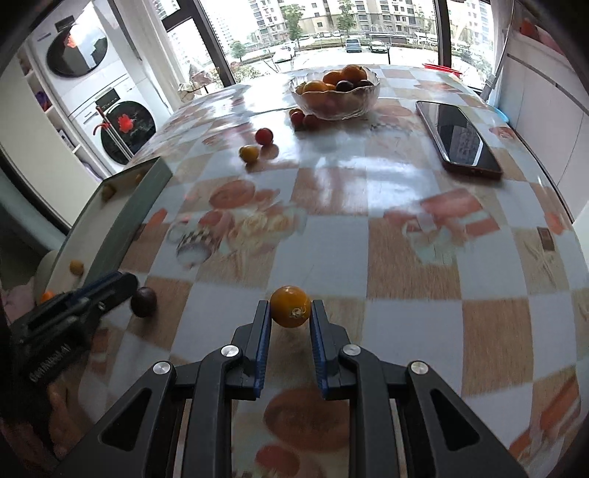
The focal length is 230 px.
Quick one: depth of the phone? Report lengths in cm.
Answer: 17.6cm
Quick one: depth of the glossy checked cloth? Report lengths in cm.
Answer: 16.1cm
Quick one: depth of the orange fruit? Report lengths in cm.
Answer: 10.8cm
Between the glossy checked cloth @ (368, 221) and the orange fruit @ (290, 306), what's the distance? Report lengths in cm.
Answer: 9.3cm
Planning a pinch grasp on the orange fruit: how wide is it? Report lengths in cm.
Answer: 2.0cm
